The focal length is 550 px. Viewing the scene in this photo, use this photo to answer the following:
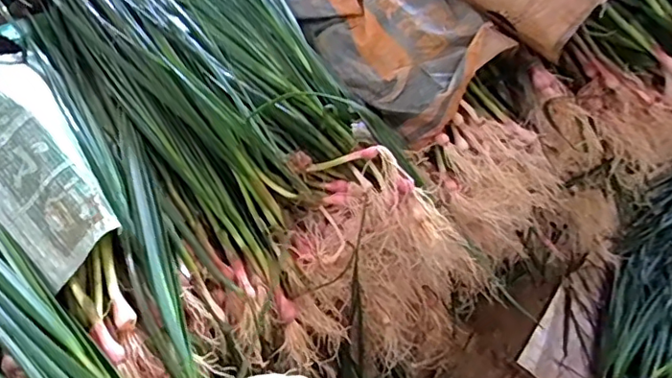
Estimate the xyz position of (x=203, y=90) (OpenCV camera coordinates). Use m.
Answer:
(-0.131, -0.097, 0.532)

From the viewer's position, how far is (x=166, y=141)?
21.17 inches

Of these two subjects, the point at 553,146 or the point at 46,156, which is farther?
the point at 553,146

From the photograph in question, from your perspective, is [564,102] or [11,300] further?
[564,102]

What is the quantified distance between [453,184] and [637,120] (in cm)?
24.4

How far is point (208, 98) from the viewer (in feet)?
1.743

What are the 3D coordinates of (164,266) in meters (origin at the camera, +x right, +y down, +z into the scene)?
(-0.142, 0.063, 0.450)

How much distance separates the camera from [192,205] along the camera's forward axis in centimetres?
53.6

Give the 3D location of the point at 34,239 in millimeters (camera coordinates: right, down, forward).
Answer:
(-234, 39, 416)

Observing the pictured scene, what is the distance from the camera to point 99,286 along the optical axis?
42.8 centimetres

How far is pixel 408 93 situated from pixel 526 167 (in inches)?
6.26

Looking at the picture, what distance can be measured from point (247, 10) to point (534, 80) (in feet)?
1.095

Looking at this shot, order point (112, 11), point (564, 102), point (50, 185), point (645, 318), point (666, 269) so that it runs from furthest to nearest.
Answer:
point (666, 269) → point (645, 318) → point (564, 102) → point (112, 11) → point (50, 185)

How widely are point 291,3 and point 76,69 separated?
0.253 m

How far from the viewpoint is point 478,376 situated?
0.917 meters

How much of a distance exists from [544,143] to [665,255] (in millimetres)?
679

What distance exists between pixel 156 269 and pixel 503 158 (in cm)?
37.5

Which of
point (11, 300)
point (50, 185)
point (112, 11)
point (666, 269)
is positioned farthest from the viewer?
point (666, 269)

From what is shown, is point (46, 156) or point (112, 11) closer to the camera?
point (46, 156)

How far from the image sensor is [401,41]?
59.1 cm

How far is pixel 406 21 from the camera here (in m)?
0.594

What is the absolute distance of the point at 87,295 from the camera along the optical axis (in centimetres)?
41.6

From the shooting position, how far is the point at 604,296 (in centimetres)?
106.4
